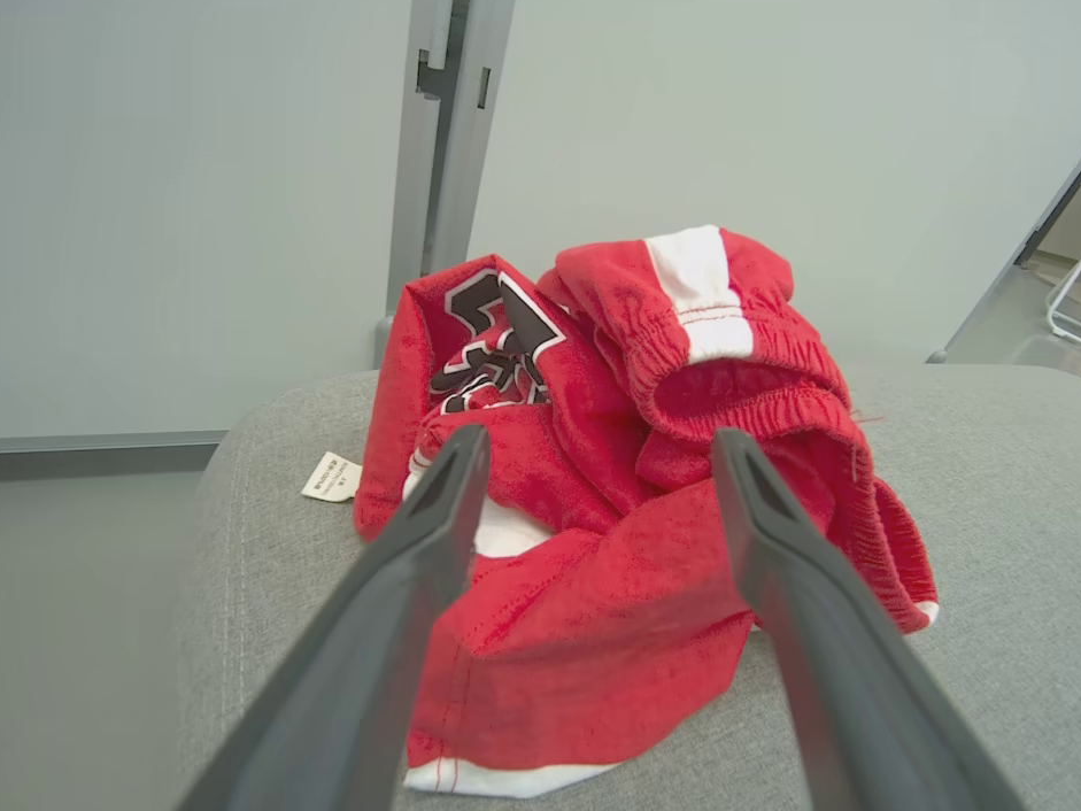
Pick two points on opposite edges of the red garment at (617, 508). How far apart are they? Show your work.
True span: about 17.4 cm
Edges: (541, 279), (686, 715)
Apparent span = sqrt((686 - 541)^2 + (715 - 279)^2) = 459 px
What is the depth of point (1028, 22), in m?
0.676
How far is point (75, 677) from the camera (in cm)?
46.3
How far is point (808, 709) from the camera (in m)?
0.066
